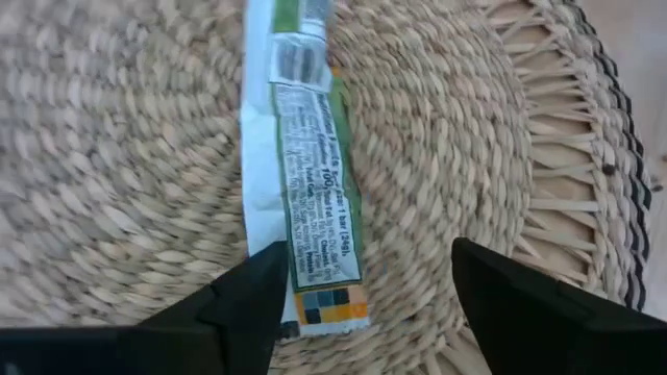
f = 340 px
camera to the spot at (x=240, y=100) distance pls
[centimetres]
The depth is 14.4 centimetres.
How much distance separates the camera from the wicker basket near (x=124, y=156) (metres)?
Its depth is about 0.130 metres.
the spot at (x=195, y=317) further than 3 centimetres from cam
Yes
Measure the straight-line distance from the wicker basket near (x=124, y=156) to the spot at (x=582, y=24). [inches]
Roughly 9.8 inches in a straight line.
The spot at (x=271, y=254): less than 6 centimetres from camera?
No
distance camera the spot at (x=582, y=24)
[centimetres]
Looks like 19.4 centimetres.
